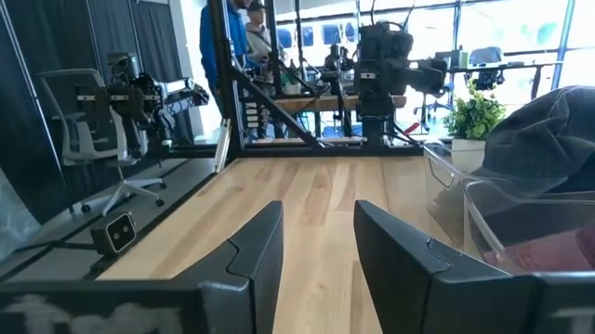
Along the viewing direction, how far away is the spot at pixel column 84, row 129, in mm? Roughly 2235 millimetres
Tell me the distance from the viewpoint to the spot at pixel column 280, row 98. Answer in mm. Roughly 1976 millimetres
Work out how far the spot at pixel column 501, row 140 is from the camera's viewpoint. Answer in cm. Roughly 39.4 centimetres
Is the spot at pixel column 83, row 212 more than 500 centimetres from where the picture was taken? No
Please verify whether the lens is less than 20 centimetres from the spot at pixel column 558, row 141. No
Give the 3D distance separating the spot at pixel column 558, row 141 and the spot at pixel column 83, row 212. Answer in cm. Roughly 305.8 centimetres
